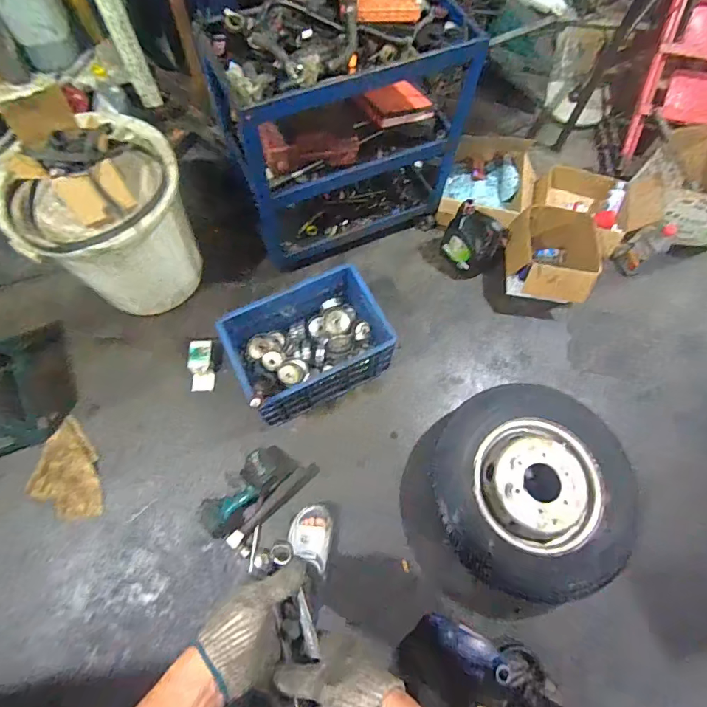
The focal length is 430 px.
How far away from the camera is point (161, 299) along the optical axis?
1.546m

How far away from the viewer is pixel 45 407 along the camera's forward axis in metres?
1.511

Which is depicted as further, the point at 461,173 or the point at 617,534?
the point at 461,173

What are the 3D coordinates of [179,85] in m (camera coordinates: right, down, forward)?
(-0.781, -1.205, 1.940)

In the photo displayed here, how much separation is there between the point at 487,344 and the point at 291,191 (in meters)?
0.917

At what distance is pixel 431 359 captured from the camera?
163.0 centimetres

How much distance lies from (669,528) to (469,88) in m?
1.717

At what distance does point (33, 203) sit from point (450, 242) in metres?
1.345

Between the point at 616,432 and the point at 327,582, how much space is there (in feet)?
4.035

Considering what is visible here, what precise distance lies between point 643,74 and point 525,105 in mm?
526

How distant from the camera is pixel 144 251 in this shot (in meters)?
1.280

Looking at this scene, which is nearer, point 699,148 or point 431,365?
point 431,365

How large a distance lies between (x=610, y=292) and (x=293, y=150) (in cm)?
147.9

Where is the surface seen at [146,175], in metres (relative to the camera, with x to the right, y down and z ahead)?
(-0.611, -0.528, 1.279)

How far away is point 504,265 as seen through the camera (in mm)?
1671

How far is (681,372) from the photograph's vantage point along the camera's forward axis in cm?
170.4

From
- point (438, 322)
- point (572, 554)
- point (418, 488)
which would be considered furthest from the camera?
point (438, 322)

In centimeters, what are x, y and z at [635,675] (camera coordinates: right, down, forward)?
(85.7, 97.7, 132.2)

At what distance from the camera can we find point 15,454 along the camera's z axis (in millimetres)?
1465

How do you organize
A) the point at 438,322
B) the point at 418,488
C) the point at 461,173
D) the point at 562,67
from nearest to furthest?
the point at 418,488
the point at 438,322
the point at 461,173
the point at 562,67

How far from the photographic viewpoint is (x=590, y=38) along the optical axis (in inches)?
78.04

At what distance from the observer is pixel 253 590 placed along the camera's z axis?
0.469 metres

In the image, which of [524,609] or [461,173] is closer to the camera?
[524,609]
